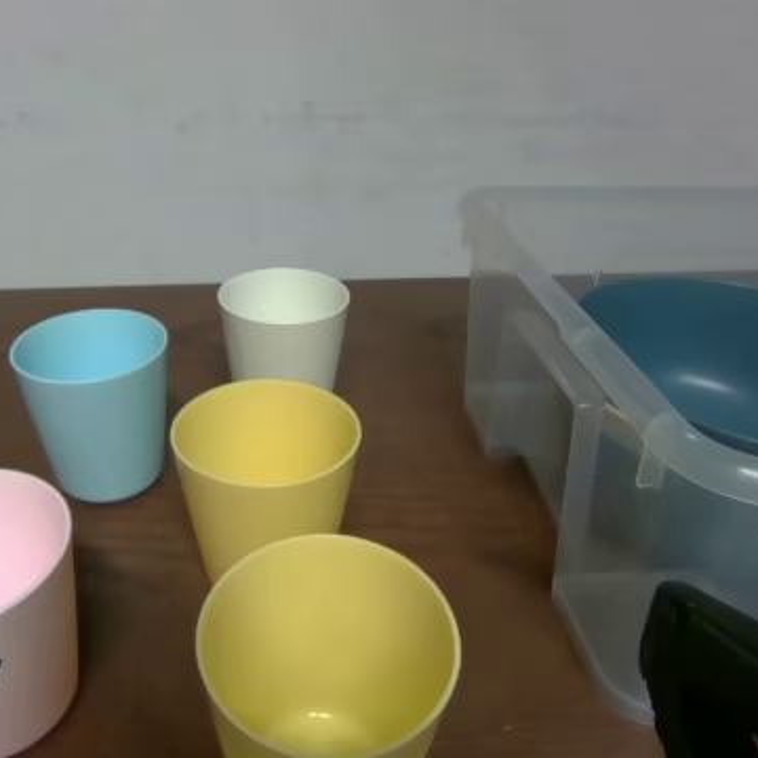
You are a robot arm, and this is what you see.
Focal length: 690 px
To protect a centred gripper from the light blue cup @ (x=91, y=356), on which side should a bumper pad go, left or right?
left
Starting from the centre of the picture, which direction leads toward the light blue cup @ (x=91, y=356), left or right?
left
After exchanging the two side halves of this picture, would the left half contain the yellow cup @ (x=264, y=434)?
no
